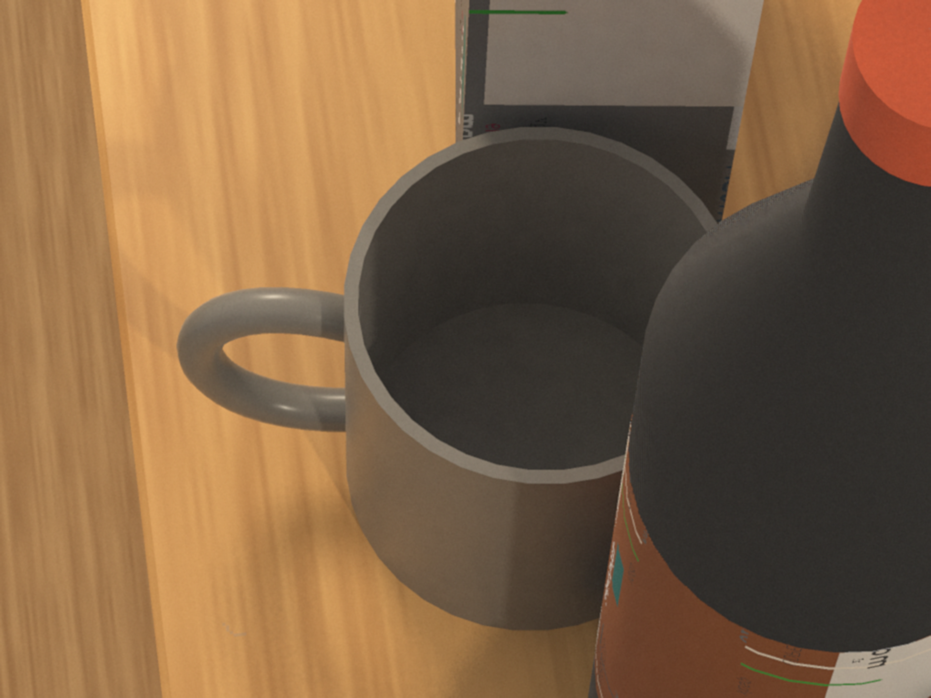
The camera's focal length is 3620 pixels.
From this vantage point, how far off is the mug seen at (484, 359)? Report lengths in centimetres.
83 cm

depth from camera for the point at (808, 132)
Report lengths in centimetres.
86 cm

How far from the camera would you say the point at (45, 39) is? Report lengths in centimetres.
159 cm

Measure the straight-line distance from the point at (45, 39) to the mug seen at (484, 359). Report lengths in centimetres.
79 cm

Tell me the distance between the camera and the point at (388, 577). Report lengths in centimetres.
81 cm

